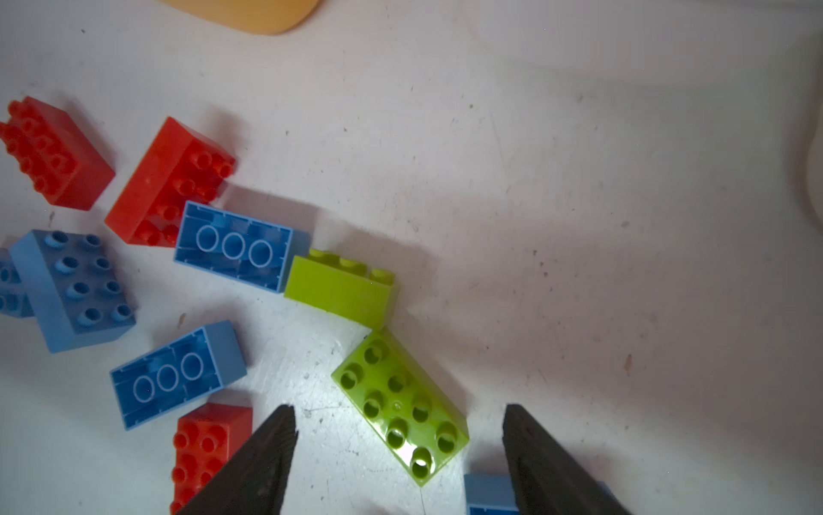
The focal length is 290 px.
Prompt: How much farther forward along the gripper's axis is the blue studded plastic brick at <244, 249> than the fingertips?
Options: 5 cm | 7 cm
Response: 7 cm

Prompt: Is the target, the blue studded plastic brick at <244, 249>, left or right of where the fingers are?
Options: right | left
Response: left

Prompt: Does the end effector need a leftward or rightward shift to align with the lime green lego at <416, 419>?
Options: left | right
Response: right

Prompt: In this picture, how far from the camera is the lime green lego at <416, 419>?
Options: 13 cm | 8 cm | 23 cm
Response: 13 cm

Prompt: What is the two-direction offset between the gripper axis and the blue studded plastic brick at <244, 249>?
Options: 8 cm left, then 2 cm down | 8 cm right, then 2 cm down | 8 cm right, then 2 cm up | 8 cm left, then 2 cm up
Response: 8 cm left, then 2 cm up

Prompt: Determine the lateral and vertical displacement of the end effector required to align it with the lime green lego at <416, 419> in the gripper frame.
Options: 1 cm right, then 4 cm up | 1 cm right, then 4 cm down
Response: 1 cm right, then 4 cm down

